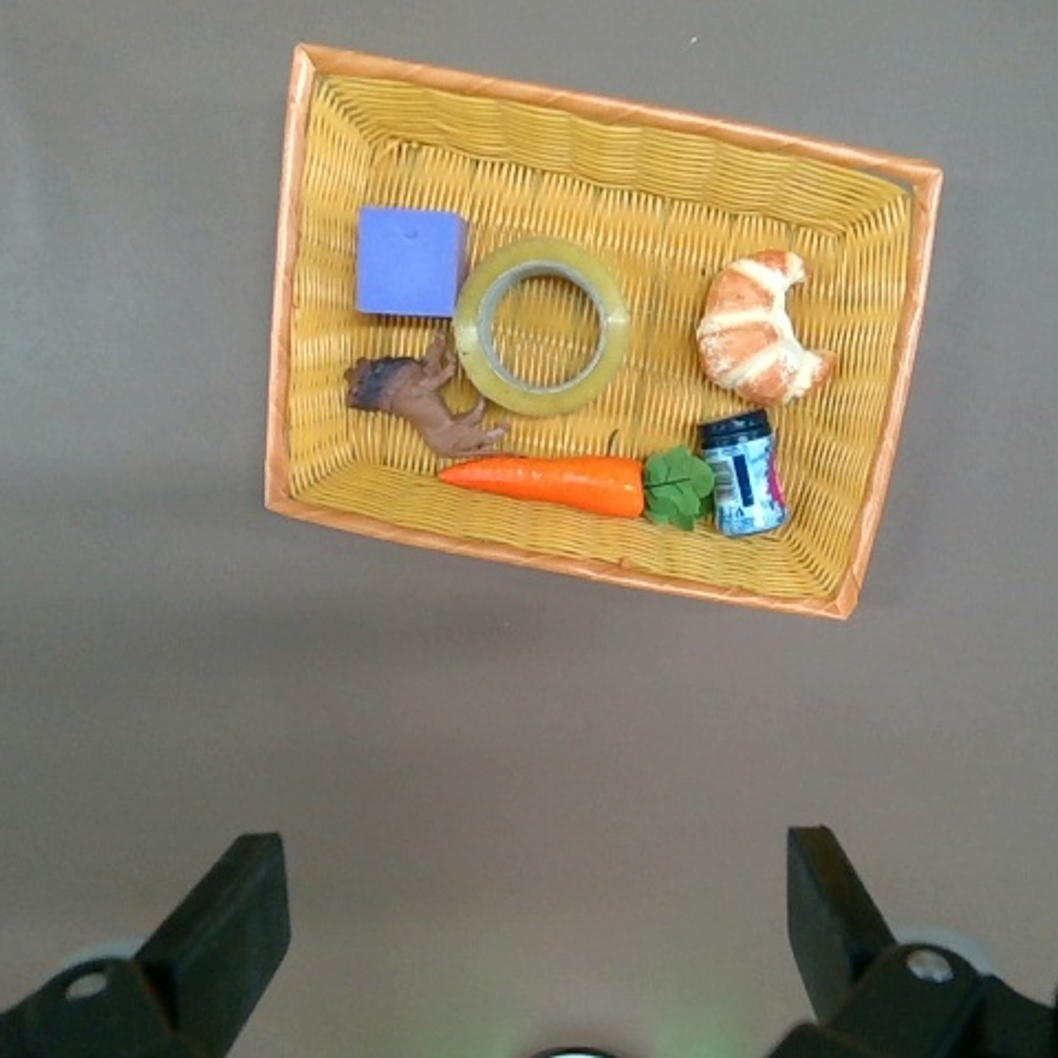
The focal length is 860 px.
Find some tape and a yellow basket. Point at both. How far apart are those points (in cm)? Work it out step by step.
Tape: at (530, 258), depth ≈ 54.2 cm
Yellow basket: at (666, 192), depth ≈ 55.2 cm
Gap in the image plane ≈ 9.9 cm
Depth gap = 55.2 − 54.2 = 1.0 cm
Straight-line distance = √(gap in the image plane² + depth gap²) = √(9.9² + 1.0²) = 10.0 cm
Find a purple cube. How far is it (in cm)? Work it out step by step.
Pixel: (411, 252)
Edge pixels: (358, 262), (466, 262)
Span in pixels = 466 − 358 = 108 px
Real span ≈ 6.5 cm
Distance from the camera = focal length × real span ÷ span in pixels = 860 × 6.5 ÷ 108 = 51.8 cm
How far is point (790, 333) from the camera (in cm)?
54.0
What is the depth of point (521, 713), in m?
0.62
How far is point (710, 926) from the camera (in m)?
0.65
